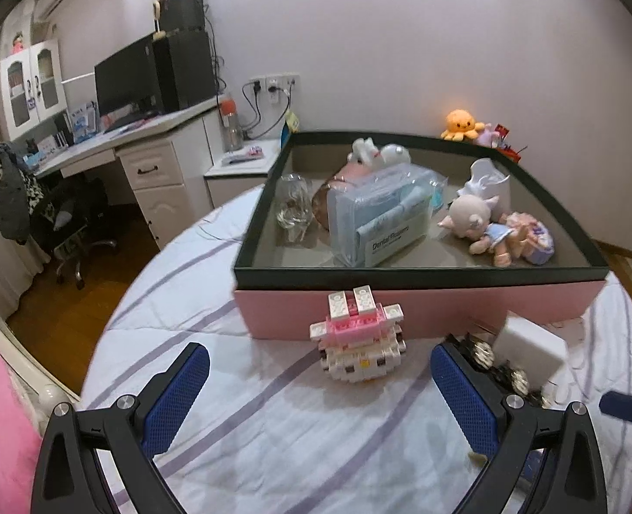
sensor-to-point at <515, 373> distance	11 cm.
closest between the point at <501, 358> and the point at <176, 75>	The point at <501, 358>.
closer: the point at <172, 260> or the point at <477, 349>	The point at <477, 349>.
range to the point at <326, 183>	22 cm.
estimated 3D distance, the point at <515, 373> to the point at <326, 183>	20 cm.
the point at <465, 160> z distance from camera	30 cm.
